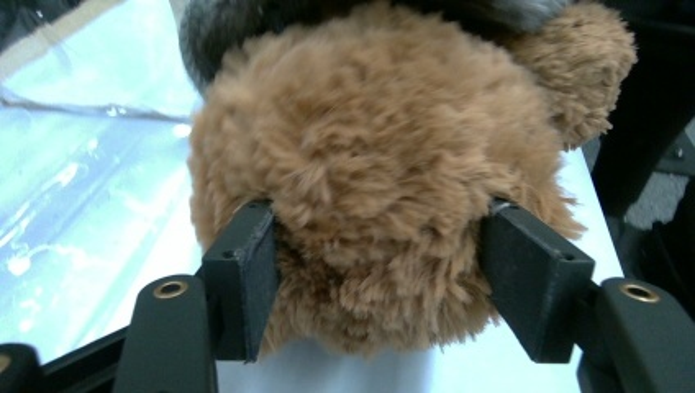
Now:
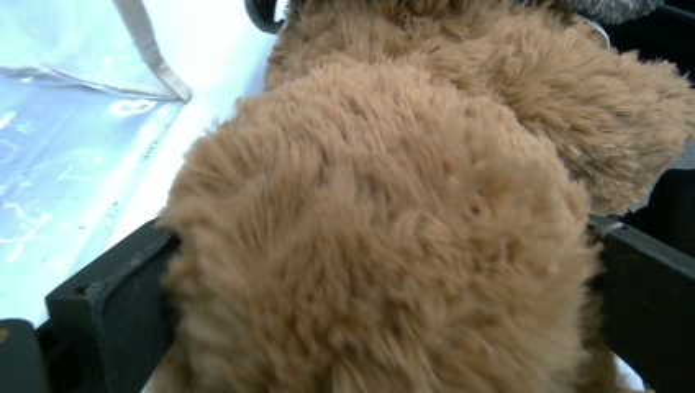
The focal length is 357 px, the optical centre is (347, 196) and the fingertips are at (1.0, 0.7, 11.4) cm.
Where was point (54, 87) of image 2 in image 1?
[129, 118]
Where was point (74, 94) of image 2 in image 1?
[143, 122]
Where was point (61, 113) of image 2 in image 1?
[133, 136]
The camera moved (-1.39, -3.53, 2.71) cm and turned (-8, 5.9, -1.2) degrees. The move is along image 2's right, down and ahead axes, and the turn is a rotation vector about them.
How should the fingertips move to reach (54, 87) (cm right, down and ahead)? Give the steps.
Same point in image 1: (129, 118)
Lens distortion: small
Without the rotation = (129, 118) rotated by (8, -5.9, 1.2) degrees = (66, 50)
Disparity in y = 50 − 87 = -37 px
Pixels from centre = 50 − 196 = -146 px
Depth = (focal length × move down − pixels from centre × move ahead) ÷ disparity = (357 × (-3.53) − (-146) × 2.71) ÷ (-37) = (-1260.21 − (-395.66)) ÷ (-37) = -864.55 ÷ (-37) = 23.4 cm
Right of the camera ≈ -19.4 cm
Down from the camera ≈ -7.3 cm
From the fingertips = (right, down, depth) − fingertips = (-19.4, -7.3, 23.4) − (1.0, 0.7, 11.4) = (-20.4, -8.0, 12.0) cm
Between the fingers? no
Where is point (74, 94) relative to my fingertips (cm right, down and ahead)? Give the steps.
Same point in image 1: (143, 122)
Lens distortion: small
Without the rotation = (143, 122) rotated by (8, -5.9, 1.2) degrees = (83, 56)
Disparity in y = 56 − 94 = -38 px
Pixels from centre = 56 − 196 = -140 px
Depth = (focal length × move down − pixels from centre × move ahead) ÷ disparity = (357 × (-3.53) − (-140) × 2.71) ÷ (-38) = (-1260.21 − (-379.4)) ÷ (-38) = -880.81 ÷ (-38) = 23.2 cm
Right of the camera ≈ -18.0 cm
Down from the camera ≈ -6.8 cm
From the fingertips = (right, down, depth) − fingertips = (-18.0, -6.8, 23.2) − (1.0, 0.7, 11.4) = (-19.0, -7.5, 11.8) cm
Between the fingers? no
